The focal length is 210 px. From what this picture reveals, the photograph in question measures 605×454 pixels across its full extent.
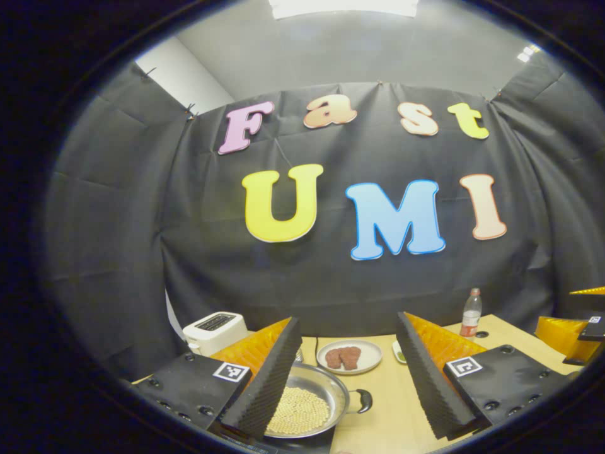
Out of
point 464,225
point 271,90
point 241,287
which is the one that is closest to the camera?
point 464,225

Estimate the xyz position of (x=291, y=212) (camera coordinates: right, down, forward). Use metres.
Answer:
(-0.045, -0.064, 0.799)

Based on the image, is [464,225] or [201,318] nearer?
[464,225]

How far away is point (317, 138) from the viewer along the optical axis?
32.52 inches

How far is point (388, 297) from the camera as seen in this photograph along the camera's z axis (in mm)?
655

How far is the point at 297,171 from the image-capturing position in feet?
2.66

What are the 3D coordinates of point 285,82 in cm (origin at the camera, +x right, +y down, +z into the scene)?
(-31.7, -190.1, 178.1)

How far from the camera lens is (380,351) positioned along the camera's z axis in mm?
499

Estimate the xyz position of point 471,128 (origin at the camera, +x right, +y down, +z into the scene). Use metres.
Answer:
(0.802, -0.581, 0.624)

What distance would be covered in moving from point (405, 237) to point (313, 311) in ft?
1.58

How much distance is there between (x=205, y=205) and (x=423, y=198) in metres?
0.96

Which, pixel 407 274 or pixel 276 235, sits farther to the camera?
pixel 276 235

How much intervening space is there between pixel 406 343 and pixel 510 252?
35.03 inches

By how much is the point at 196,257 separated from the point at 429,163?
1.14m

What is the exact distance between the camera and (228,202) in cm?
86.0

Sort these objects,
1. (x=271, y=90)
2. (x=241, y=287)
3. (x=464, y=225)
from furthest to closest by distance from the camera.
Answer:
(x=271, y=90) → (x=241, y=287) → (x=464, y=225)

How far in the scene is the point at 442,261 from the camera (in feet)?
2.00

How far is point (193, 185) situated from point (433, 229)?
113.8 centimetres

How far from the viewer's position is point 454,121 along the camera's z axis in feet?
2.19

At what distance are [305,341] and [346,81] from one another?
2.68 metres

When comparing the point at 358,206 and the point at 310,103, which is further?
the point at 310,103

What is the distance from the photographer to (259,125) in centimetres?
91.4

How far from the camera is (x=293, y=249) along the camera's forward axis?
2.536 ft
